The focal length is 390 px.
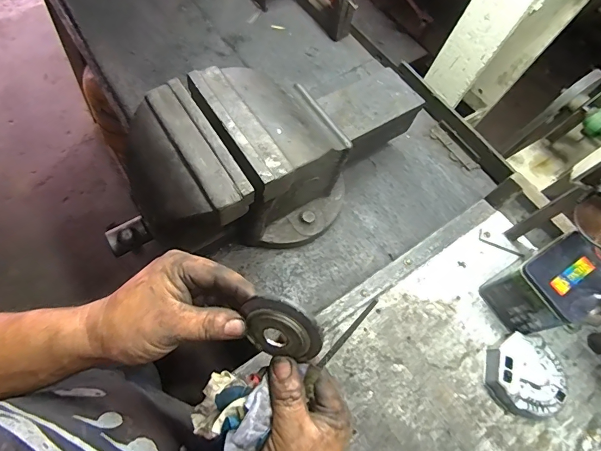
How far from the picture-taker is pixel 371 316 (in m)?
0.669

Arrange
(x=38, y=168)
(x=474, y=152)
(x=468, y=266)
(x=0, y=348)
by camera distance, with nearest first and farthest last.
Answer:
1. (x=0, y=348)
2. (x=468, y=266)
3. (x=474, y=152)
4. (x=38, y=168)

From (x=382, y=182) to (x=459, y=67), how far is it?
1.163 ft

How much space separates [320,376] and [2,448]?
0.230 metres

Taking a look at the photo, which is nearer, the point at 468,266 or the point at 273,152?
the point at 273,152

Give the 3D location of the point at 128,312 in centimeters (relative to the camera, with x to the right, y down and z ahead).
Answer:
(-13.8, 6.8, 31.2)

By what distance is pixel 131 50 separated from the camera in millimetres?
836

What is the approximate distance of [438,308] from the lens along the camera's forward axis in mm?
691

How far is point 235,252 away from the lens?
696 mm

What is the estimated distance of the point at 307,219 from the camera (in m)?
0.693

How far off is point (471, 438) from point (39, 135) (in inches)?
71.68

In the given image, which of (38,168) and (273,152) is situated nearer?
(273,152)

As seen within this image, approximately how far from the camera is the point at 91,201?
1574 millimetres

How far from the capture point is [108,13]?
914mm

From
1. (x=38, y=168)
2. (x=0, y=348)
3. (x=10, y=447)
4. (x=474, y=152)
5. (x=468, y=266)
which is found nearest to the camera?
(x=10, y=447)

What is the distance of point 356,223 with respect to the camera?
768 mm

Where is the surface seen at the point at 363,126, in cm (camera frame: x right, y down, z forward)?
(10.5, -17.1, 66.5)

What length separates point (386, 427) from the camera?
0.609 metres

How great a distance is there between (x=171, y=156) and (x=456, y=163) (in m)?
0.636

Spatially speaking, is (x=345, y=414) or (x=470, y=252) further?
(x=470, y=252)

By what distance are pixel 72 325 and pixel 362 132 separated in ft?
1.676

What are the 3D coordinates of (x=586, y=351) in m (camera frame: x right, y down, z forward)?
(0.458, 0.197, 0.703)

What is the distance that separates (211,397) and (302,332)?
0.161m
